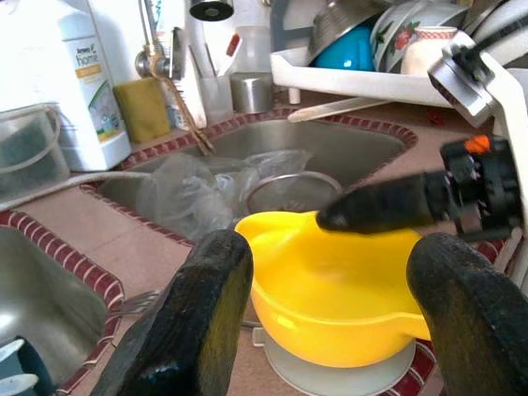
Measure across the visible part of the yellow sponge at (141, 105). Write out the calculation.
Actual span ≈ 8.8 cm
Endpoints: (134, 81), (151, 138)
Span in pixels = √((151 − 134)² + (138 − 81)²) = 59 px
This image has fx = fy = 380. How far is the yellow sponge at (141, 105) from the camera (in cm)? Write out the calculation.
Depth = focal length × actual span ÷ span in pixels = 380 × 8.8 ÷ 59 = 56.7 cm
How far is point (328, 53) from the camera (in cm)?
73.5
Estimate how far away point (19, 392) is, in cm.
33.6
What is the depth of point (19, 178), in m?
0.420
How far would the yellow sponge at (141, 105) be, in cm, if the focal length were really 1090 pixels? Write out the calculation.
Depth = focal length × actual span ÷ span in pixels = 1090 × 8.8 ÷ 59 = 162.6 cm
